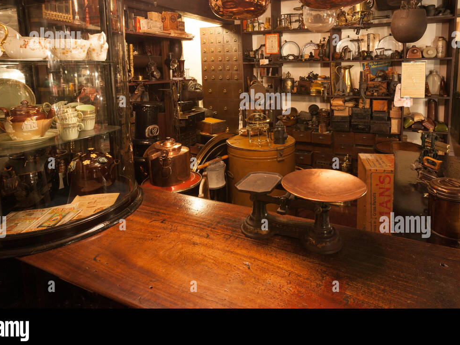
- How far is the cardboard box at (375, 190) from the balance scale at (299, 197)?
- Looks like 75.4 centimeters.
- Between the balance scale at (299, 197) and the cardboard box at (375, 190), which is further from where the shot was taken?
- the cardboard box
